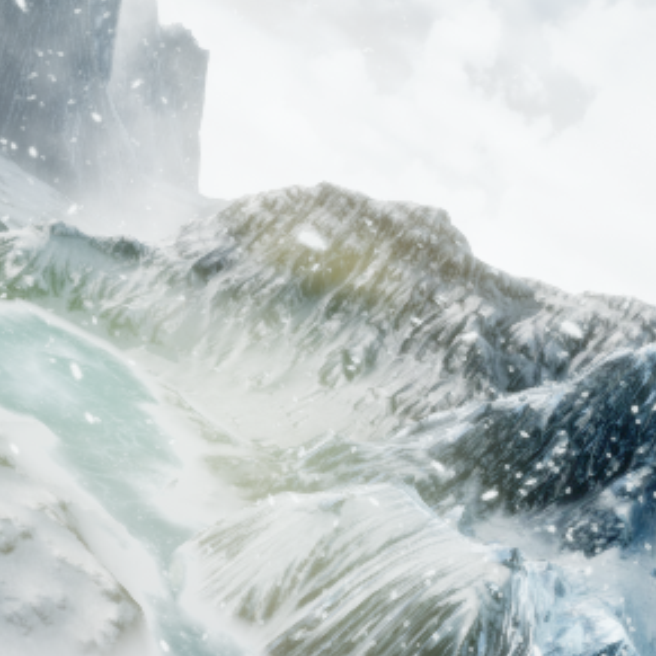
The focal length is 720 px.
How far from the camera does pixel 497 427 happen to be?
10273mm

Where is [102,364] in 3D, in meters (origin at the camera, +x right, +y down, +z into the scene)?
(-3.54, 0.55, 11.06)

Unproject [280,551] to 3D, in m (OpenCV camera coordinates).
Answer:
(-0.43, 1.93, 6.39)

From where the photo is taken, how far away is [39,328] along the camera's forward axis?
35.6 ft

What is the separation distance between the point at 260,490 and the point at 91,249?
22.7 feet

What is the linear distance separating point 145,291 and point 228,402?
290 cm

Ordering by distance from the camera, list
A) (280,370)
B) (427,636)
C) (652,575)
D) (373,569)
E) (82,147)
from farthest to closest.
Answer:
1. (82,147)
2. (280,370)
3. (652,575)
4. (373,569)
5. (427,636)

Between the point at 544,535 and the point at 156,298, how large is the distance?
764cm

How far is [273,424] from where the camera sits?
38.4ft

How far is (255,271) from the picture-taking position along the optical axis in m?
14.3

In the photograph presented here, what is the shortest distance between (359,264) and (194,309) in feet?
11.8

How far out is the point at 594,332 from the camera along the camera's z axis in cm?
1552

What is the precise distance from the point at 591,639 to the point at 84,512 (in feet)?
15.6

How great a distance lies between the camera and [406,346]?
13.8 metres

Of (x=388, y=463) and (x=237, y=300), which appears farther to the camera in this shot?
(x=237, y=300)

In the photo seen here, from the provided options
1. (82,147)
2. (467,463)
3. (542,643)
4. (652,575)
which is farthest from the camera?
(82,147)

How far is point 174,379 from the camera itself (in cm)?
1171

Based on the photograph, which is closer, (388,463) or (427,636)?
(427,636)

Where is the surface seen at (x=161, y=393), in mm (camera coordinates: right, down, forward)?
(-2548, 970, 10807)

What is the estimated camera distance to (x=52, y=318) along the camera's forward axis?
11.4m

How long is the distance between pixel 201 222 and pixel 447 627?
11948mm

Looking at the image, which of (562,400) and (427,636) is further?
(562,400)

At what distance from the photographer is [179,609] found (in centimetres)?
592
